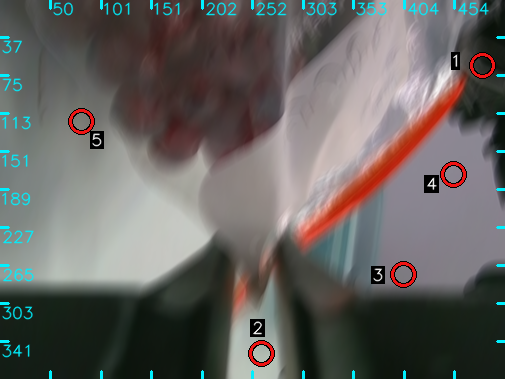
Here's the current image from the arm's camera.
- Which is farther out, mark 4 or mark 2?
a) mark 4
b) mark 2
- a)
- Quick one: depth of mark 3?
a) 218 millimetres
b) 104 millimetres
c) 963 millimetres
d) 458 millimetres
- c)
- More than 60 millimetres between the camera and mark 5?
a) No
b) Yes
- b)
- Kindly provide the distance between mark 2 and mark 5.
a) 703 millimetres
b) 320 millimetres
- b)
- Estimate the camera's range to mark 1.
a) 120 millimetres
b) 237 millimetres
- b)
